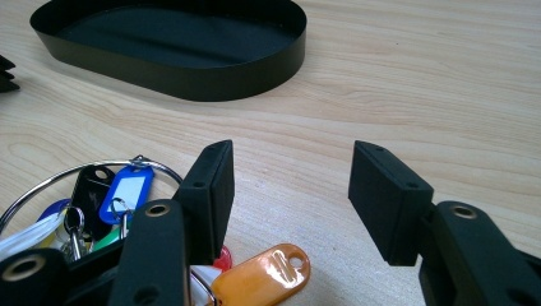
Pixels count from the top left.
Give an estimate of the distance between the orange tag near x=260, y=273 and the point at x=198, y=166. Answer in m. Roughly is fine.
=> Approximately 0.07 m.
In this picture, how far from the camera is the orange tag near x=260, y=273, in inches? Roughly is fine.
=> It's 5 in away.
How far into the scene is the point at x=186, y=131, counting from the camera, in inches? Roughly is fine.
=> Roughly 8 in from the viewpoint.
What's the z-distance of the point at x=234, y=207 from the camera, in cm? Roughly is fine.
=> 15 cm or so.
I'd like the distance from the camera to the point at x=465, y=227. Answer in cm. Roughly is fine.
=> I'd estimate 6 cm.
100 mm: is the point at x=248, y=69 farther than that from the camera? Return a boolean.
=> true
